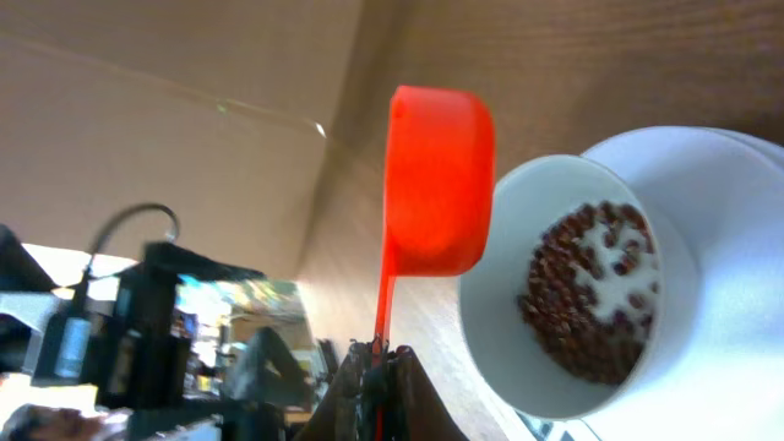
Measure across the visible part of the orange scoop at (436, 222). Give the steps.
True size ~ 2.6 cm
Edge pixels: (384, 219), (487, 226)
Size in the image = sqrt((487 - 384)**2 + (226 - 219)**2) = 103 px
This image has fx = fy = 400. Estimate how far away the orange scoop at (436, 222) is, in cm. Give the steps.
Distance = focal length * true size / size in the image = 400 * 2.6 / 103 = 10.1 cm
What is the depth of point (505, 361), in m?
0.214
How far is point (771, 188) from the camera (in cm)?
15.0
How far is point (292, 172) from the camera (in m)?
0.956
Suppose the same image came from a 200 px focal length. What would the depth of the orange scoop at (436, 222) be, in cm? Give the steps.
Distance = focal length * true size / size in the image = 200 * 2.6 / 103 = 5.0 cm
